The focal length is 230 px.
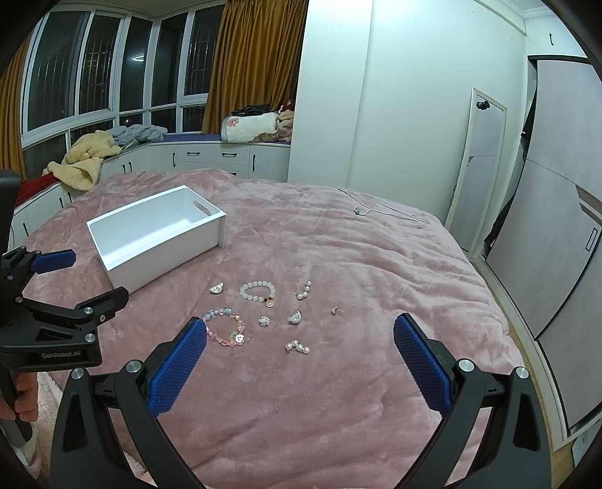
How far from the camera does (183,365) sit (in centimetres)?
8.3

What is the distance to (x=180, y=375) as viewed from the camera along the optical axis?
7.9 cm

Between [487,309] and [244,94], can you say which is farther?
[244,94]

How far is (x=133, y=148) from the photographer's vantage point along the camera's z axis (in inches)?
60.63

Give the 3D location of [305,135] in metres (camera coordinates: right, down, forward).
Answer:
(0.026, -0.707, 1.303)

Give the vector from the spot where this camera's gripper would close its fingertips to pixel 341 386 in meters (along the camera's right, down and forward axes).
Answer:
(0.060, 0.170, 0.174)

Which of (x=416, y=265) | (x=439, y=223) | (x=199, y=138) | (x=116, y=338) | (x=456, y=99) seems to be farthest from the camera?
(x=199, y=138)

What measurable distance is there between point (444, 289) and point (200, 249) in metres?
0.58

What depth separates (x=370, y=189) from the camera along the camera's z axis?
148.1 centimetres

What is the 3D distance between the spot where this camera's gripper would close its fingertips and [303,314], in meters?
0.30

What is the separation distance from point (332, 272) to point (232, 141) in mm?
1558

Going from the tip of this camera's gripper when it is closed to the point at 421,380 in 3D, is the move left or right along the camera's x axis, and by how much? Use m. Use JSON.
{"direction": "right", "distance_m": 0.051}

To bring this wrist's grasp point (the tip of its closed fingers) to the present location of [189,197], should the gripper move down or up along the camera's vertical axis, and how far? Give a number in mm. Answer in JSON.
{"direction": "up", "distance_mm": 176}

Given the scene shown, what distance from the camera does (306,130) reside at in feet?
4.21

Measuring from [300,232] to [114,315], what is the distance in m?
0.55

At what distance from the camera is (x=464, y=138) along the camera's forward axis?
1192 mm

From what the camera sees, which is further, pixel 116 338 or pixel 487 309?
pixel 487 309

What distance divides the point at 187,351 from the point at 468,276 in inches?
25.96

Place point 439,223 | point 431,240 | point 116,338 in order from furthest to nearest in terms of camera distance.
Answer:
point 439,223 > point 431,240 > point 116,338

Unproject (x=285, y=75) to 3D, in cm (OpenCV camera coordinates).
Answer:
(-14.1, -159.7, 167.7)

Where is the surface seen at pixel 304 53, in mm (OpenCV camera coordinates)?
(23, -1162, 1004)

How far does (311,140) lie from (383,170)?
515 millimetres

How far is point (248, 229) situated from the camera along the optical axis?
0.63 m

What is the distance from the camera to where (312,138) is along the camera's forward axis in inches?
51.57

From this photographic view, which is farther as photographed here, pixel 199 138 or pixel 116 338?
pixel 199 138

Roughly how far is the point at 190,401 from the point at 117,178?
118.4cm

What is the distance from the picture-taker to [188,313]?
1.237 ft
